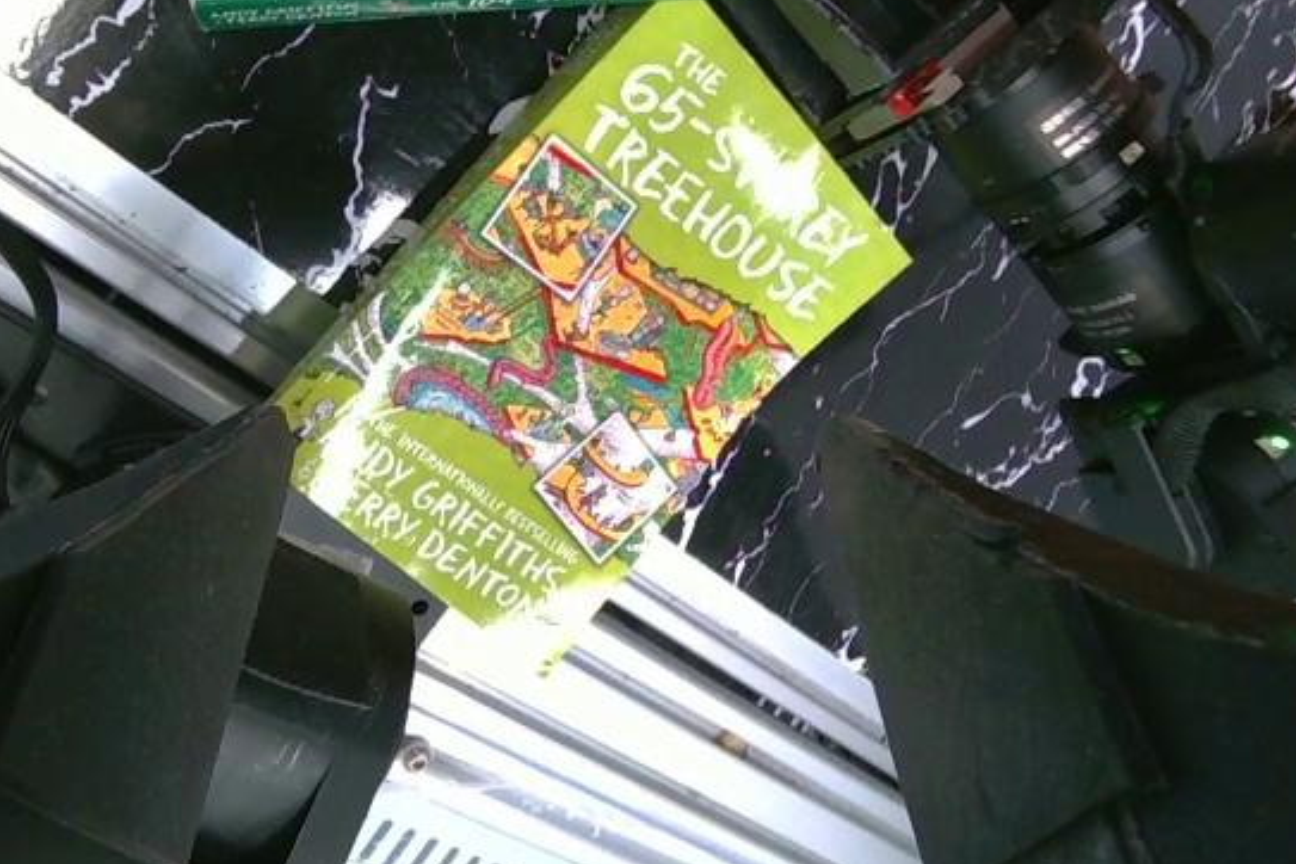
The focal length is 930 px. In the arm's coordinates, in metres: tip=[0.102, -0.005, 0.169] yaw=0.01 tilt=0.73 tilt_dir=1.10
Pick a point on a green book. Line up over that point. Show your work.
Green book: at (554, 359)
Going straight down, the gripper lands at: (362, 263)
Error right in the picture ~ 0.056 m
Error up in the picture ~ -0.030 m
Picture right, in the arm's axes = (cos(yaw), sin(yaw)) = (cos(0.01), sin(0.01)) = (1.000, 0.010)
Picture up, in the arm's axes = (-sin(yaw), cos(yaw)) = (-0.010, 1.000)
Move = error right * picture right + error up * picture up = 0.056 * (1.000, 0.010) + (-0.030) * (-0.010, 1.000) = (0.056, -0.029) m
Target = tip + move = (0.102, -0.005) + (0.056, -0.029) = (0.158, -0.034) m
Length of the move = sqrt(0.056**2 + (-0.029)**2) = 0.063 m
Lined up before the move (within 0.02 m)? 0.063 >= 0.02, so no
